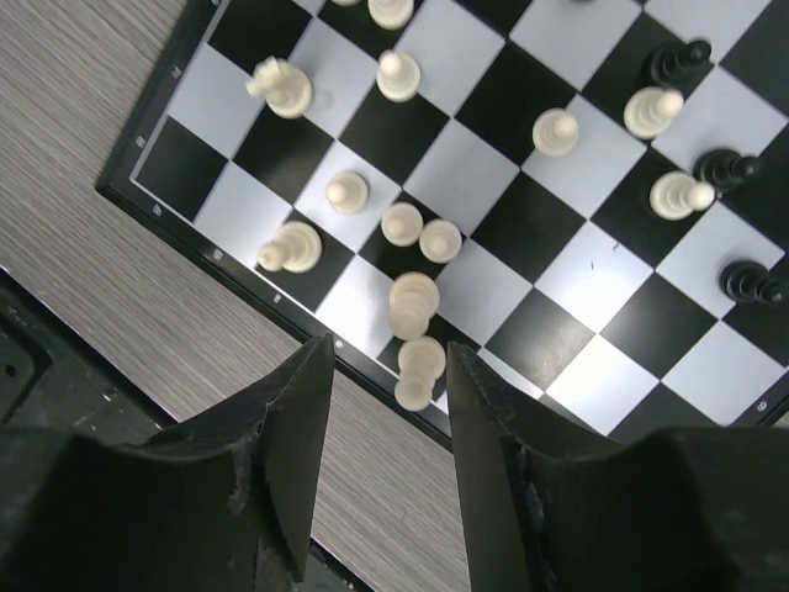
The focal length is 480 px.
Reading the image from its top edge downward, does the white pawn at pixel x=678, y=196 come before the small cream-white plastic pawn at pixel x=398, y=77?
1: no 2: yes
1
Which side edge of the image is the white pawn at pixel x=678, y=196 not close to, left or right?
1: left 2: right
1
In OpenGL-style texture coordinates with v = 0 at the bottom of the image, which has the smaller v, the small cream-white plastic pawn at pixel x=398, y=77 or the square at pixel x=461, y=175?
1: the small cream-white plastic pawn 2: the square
2
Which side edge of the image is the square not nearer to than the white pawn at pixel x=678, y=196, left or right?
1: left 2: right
2
